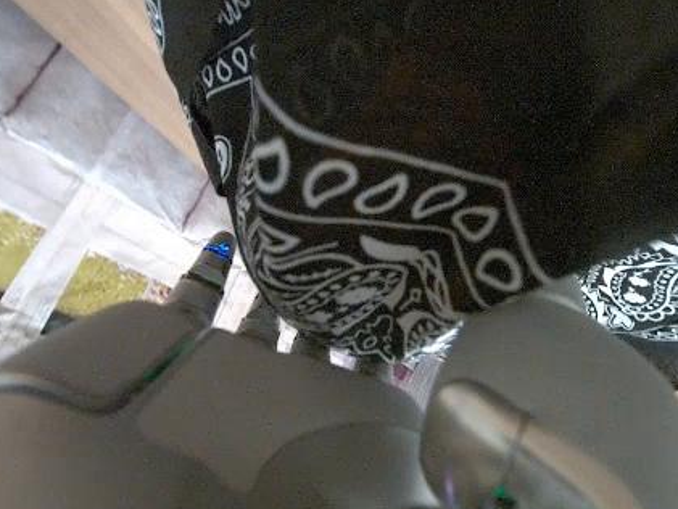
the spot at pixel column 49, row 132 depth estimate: 0.372m
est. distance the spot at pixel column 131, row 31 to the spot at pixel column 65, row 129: 0.178m
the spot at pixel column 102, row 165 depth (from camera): 0.406m
